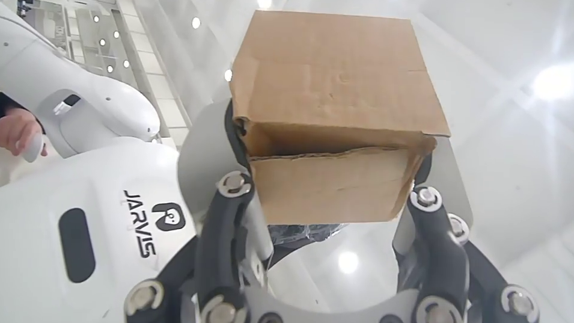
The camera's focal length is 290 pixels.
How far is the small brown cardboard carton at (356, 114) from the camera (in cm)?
10.2
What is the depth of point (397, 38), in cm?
12.9
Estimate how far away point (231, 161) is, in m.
0.091
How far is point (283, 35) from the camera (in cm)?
12.6
